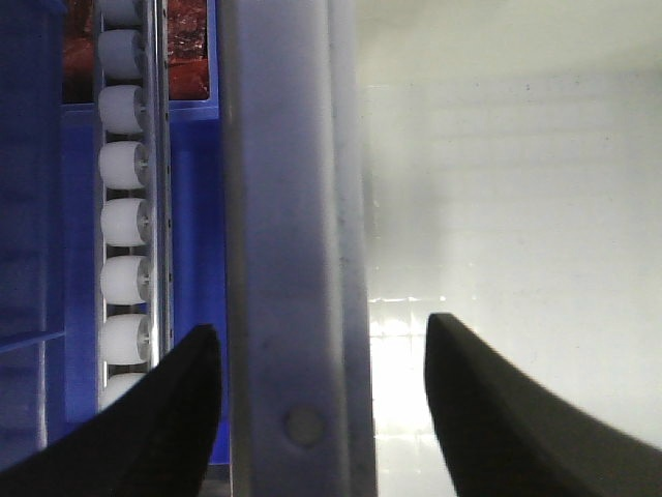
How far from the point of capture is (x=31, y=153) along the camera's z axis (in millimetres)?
305

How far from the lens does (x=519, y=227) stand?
30.0 cm

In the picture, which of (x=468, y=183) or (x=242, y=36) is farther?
(x=468, y=183)

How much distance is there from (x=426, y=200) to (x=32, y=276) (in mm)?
232

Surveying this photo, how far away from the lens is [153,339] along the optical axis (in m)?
0.315

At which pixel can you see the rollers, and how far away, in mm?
(127,222), 314 mm

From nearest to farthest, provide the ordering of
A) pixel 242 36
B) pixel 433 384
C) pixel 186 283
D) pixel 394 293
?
pixel 242 36 → pixel 433 384 → pixel 394 293 → pixel 186 283

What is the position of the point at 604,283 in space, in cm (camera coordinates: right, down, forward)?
(16.9, 3.6, 30.6)

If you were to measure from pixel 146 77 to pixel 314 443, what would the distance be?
30.8 centimetres

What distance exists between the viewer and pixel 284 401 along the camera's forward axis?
82mm

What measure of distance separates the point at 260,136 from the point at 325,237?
0.069 ft

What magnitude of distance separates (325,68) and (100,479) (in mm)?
73

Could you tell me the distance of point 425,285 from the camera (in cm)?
28.6

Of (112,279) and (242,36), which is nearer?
(242,36)

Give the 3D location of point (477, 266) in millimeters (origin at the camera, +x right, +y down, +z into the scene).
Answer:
(90, 25, 291)

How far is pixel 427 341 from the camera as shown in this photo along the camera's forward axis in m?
0.132

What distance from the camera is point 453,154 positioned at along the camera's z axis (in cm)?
30.1

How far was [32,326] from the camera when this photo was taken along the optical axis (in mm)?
294
